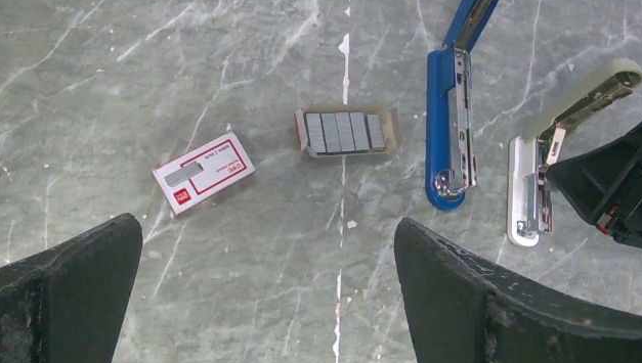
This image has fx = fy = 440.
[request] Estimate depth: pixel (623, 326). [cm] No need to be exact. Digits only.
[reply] 7
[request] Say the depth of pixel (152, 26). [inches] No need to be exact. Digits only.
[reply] 14
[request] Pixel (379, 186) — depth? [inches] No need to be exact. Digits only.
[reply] 15
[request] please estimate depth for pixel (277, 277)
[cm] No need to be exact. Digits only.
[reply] 34
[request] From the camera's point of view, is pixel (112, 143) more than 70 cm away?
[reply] no
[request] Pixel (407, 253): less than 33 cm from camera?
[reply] yes
